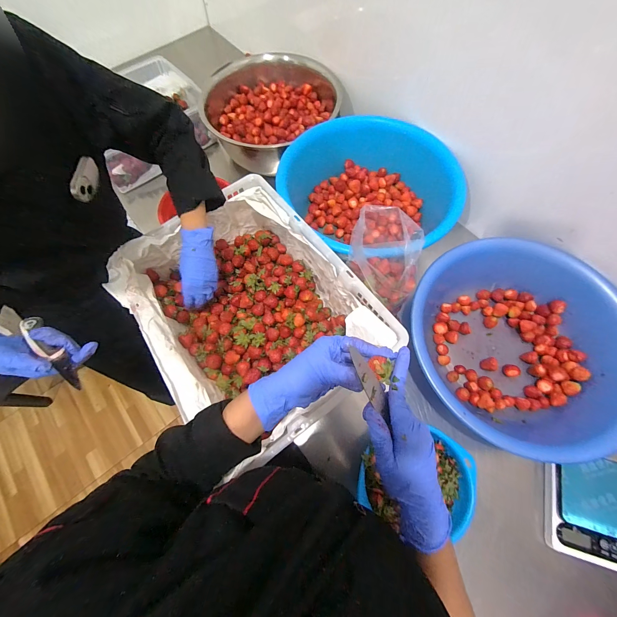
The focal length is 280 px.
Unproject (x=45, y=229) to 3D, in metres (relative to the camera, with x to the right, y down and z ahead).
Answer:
(-0.406, -0.122, 0.440)

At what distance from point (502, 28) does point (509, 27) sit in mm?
14

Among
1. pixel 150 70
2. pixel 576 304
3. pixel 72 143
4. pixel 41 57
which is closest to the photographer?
pixel 41 57

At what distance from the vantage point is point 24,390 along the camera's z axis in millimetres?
1226

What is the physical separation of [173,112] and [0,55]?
0.198 m

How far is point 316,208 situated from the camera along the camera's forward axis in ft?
2.465

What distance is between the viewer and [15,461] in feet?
3.900

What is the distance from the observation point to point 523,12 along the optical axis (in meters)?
0.559

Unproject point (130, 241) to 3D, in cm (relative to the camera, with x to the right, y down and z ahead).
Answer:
(-34.5, -13.0, 55.3)

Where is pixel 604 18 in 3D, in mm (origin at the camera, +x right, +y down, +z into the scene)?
(511, -500, 491)

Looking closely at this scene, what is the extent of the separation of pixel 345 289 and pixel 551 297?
1.529 ft

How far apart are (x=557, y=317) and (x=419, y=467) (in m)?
0.555

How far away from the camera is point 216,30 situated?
1.161m

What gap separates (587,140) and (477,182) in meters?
0.213

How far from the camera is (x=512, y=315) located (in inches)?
25.11

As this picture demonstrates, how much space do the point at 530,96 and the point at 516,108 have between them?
28 mm

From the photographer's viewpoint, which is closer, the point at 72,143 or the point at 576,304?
the point at 72,143

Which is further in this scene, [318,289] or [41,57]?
[318,289]

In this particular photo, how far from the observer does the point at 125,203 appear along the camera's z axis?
2.718 ft

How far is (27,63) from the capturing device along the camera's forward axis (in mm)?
364

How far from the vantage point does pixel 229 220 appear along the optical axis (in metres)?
0.634

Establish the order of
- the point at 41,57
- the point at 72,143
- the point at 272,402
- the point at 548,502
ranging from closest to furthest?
the point at 272,402
the point at 41,57
the point at 72,143
the point at 548,502

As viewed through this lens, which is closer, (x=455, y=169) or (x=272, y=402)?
(x=272, y=402)
